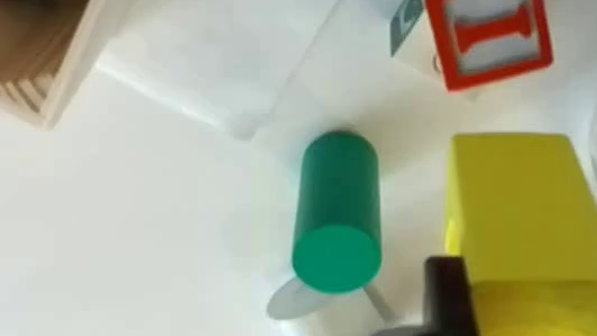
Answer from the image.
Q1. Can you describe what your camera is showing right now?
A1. I see a white surface with a green cylinder in the middle, a yellow block at the right, a letter cube with a red frame near the top right, and part of a wooden object in the top left corner.

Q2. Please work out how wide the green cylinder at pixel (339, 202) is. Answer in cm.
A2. Roughly 2.7 centimeters.

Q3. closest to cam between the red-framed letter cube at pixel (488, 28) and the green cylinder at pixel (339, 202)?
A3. Going with the red-framed letter cube.

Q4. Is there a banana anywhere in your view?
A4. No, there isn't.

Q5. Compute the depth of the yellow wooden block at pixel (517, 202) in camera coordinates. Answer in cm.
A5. It's roughly 17.4 centimeters from the lens.

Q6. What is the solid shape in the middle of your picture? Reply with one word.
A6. Cylinder

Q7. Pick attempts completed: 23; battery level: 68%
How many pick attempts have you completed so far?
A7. I have completed 23 pick attempts.

